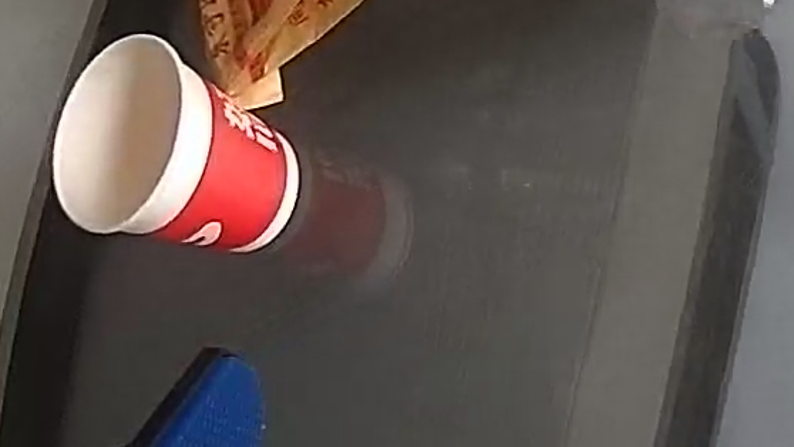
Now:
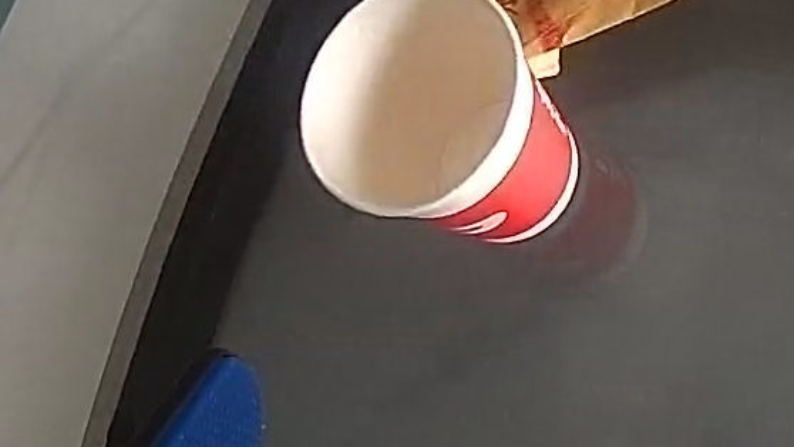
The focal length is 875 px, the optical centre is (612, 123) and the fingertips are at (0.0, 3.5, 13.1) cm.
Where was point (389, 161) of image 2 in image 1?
[128, 191]
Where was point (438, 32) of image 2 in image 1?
[150, 78]
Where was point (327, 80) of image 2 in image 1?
[74, 129]
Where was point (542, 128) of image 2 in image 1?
[235, 144]
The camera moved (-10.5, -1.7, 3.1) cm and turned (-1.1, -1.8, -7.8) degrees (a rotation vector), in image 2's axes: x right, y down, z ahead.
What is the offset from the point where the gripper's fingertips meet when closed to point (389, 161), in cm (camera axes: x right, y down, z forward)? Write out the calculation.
In image 1: (128, 191)
Lens distortion: too large to triangulate
Depth ~ 24.3 cm
Right of the camera = (x - centre x) * depth / focal length = (389 - 612) * 24.3 / 875 = -6.2 cm
Down from the camera = (y - centre y) * depth / focal length = (161 - 123) * 24.3 / 875 = 1.1 cm
Offset = (right, down, depth) - fingertips = (-6.2, 1.1, 24.3) - (0.0, 3.5, 13.1) = (-6.2, -2.4, 11.2) cm
Between the fingers? no
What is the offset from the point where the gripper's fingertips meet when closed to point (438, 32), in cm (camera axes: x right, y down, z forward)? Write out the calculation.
In image 1: (150, 78)
Lens distortion: too large to triangulate
Depth ~ 25.1 cm
Right of the camera = (x - centre x) * depth / focal length = (438 - 612) * 25.1 / 875 = -5.0 cm
Down from the camera = (y - centre y) * depth / focal length = (32 - 123) * 25.1 / 875 = -2.6 cm
Offset = (right, down, depth) - fingertips = (-5.0, -2.6, 25.1) - (0.0, 3.5, 13.1) = (-5.0, -6.1, 12.0) cm
Between the fingers? no
